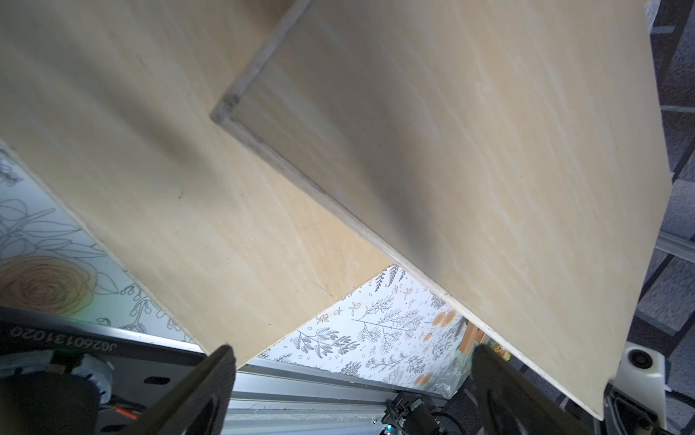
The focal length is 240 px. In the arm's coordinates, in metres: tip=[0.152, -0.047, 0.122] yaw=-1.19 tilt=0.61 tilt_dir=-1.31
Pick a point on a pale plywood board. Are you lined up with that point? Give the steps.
Pale plywood board: at (464, 123)
Spot straight below the gripper: (268, 231)
Error right in the picture ≈ 0.068 m
Error up in the picture ≈ 0.071 m
Picture right, in the arm's axes = (cos(yaw), sin(yaw)) = (cos(-1.19), sin(-1.19)) = (0.372, -0.928)
Picture up, in the arm's axes = (-sin(yaw), cos(yaw)) = (0.928, 0.372)
Move = error right × picture right + error up × picture up = 0.068 × (0.372, -0.928) + 0.071 × (0.928, 0.372) = (0.091, -0.037) m
Goal = tip + move = (0.152, -0.047) + (0.091, -0.037) = (0.243, -0.084) m
Distance to move = √(0.091² + (-0.037)²) = 0.098 m
Lined up (within 0.02 m)? 0.098 ≥ 0.02, so no
